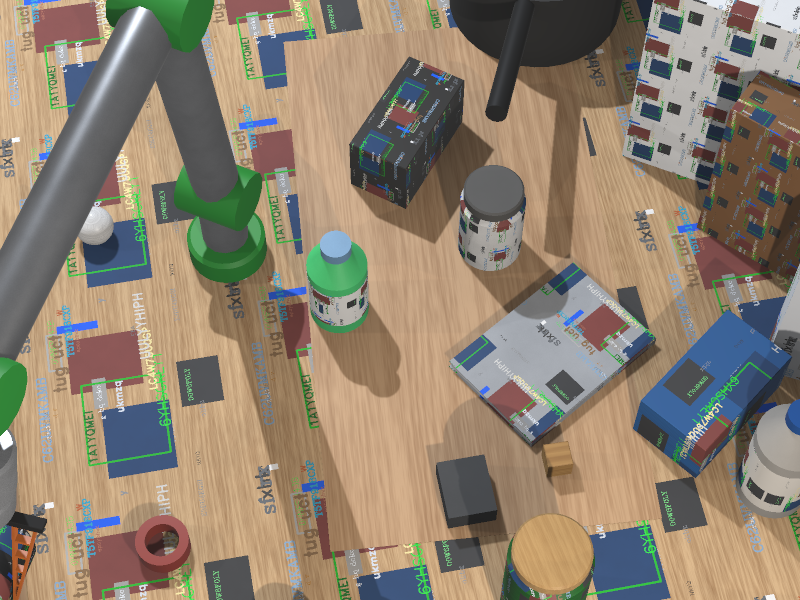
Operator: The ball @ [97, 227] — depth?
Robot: 1.71 m.
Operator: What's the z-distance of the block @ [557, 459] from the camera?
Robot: 1.59 m.
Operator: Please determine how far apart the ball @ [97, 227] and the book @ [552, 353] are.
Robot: 0.48 m.
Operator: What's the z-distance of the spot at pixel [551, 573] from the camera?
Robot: 1.40 m.
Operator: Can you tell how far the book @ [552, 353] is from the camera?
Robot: 1.66 m.
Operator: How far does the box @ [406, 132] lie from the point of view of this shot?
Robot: 1.72 m.
